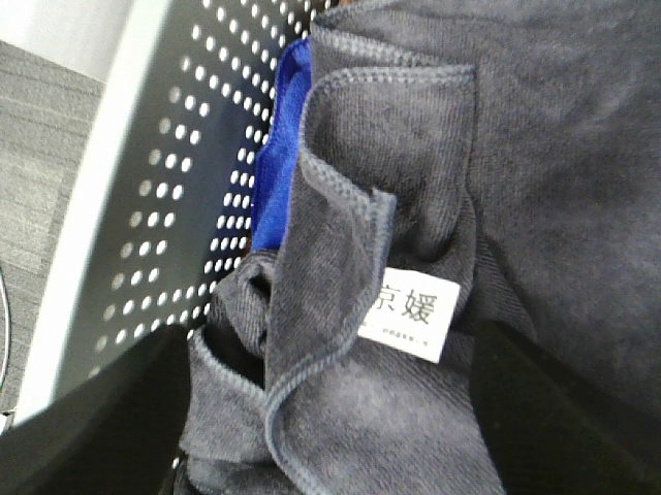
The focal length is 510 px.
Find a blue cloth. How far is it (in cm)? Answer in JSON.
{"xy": [276, 165], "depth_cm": 22.4}
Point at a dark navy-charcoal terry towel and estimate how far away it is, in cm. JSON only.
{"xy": [413, 185], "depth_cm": 18.1}
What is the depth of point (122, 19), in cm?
32.5
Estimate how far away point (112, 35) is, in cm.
32.2
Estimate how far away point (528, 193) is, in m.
0.183
